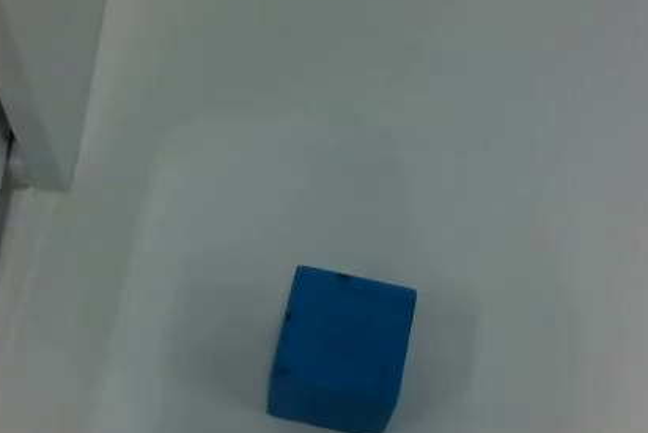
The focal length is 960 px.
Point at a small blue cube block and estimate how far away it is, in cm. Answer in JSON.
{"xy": [340, 350], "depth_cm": 37.2}
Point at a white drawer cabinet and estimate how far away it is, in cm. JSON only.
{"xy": [35, 10], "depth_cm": 38.5}
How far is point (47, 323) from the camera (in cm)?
42.8
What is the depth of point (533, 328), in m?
0.44
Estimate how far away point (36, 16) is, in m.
0.39
